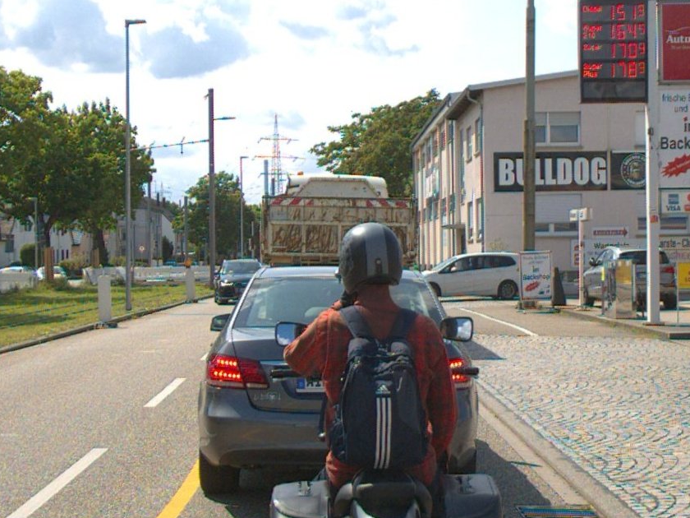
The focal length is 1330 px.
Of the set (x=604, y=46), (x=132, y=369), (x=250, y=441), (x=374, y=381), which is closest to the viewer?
(x=374, y=381)

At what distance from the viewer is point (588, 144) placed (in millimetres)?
49720

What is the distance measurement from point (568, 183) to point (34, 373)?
34188mm

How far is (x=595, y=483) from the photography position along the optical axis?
9084 mm

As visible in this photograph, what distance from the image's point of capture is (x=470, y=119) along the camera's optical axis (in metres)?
54.4

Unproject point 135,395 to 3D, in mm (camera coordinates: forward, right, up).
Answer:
(15068, -2376, -1471)

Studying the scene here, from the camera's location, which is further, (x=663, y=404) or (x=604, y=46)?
(x=604, y=46)

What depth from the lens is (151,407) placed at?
1379 centimetres

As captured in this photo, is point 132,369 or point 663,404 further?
point 132,369

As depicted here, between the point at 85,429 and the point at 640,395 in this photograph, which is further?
the point at 640,395

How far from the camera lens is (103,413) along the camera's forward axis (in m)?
13.4

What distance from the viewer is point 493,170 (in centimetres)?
4968

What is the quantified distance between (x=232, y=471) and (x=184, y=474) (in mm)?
1379

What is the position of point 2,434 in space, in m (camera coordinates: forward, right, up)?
(12.01, -3.08, -1.51)

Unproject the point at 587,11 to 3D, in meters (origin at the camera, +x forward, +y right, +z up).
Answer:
(25.54, 4.68, 4.55)

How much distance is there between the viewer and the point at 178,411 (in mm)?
13527

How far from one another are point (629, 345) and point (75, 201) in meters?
55.6

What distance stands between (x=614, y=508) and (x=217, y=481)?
8.36ft

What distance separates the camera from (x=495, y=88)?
1954 inches

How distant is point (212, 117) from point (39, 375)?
52754mm

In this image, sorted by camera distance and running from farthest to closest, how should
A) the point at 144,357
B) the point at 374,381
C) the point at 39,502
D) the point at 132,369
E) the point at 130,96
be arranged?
the point at 130,96 → the point at 144,357 → the point at 132,369 → the point at 39,502 → the point at 374,381

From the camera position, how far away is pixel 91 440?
11.4m

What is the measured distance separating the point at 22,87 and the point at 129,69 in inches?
687
